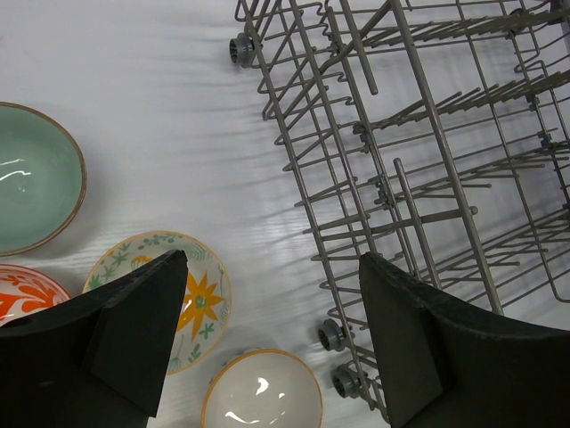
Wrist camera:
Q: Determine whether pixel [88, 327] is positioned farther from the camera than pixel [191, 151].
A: No.
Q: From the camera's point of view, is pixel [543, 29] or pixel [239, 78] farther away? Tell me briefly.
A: Pixel [543, 29], by depth.
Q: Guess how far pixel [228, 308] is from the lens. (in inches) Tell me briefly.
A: 12.4 inches or so.
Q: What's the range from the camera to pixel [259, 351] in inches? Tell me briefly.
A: 12.5 inches.
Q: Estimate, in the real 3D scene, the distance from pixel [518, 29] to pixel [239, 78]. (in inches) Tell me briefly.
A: Roughly 19.0 inches in a straight line.
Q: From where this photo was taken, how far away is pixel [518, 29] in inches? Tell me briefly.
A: Maybe 22.1 inches.
